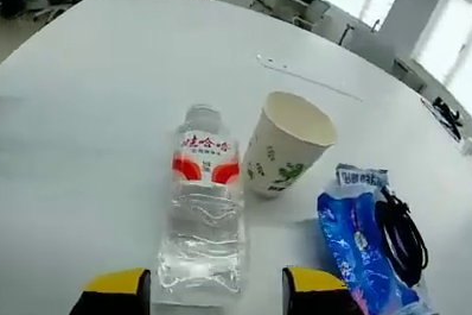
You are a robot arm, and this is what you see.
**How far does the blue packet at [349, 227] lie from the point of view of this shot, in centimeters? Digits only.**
20.6

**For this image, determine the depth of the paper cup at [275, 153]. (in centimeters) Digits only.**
19.0

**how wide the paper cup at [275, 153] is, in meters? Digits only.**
0.055

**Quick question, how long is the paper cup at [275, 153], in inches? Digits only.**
3.7

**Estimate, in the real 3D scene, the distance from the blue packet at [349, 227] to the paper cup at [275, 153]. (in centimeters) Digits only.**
10.5

